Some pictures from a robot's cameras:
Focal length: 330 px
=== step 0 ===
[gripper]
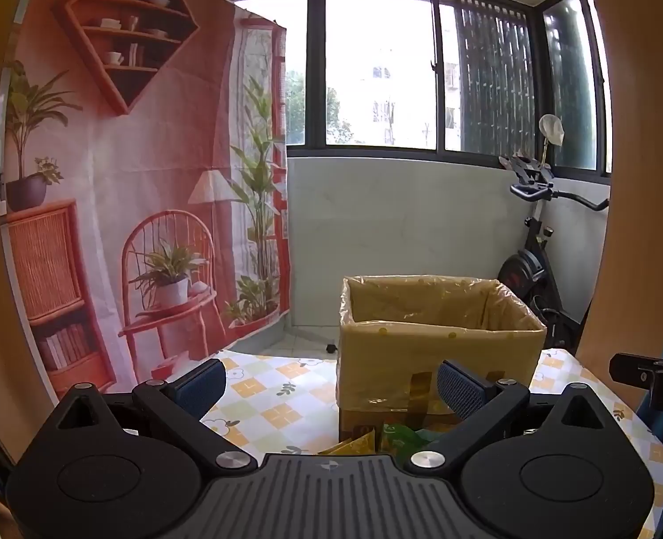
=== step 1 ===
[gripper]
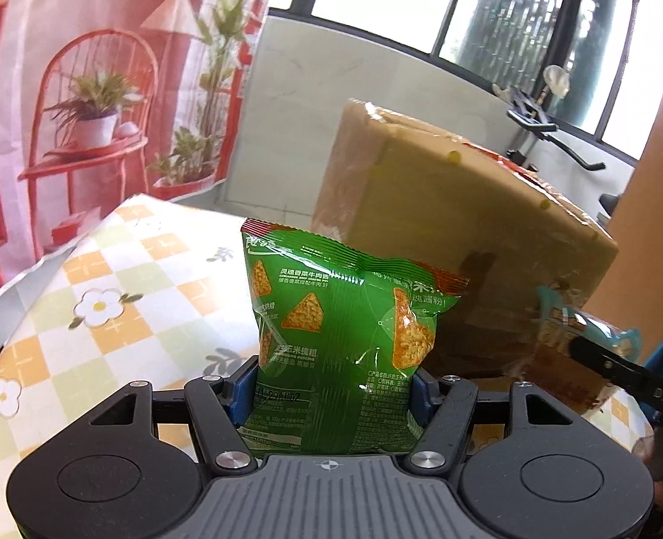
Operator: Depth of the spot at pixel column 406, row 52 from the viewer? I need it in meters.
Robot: 1.31 meters.
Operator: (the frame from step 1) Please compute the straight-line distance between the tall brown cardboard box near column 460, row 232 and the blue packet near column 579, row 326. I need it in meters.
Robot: 0.12 meters.
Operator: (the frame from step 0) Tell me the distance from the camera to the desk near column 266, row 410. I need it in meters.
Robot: 0.50 meters.
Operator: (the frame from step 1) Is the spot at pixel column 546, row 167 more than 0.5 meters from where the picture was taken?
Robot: Yes.
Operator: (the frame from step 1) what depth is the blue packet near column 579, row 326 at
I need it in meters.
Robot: 0.19 meters.
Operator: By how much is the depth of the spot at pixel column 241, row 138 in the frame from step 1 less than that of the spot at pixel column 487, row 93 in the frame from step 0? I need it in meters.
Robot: 0.26 meters.
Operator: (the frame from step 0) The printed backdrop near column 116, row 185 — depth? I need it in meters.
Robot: 0.72 meters.
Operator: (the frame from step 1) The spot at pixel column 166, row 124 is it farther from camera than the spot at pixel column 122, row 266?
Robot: Yes.
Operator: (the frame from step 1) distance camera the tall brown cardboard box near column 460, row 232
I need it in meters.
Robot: 0.21 meters.
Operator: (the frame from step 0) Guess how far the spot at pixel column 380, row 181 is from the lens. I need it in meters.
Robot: 1.58 meters.
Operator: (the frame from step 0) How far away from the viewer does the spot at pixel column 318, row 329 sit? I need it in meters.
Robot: 1.72 meters.
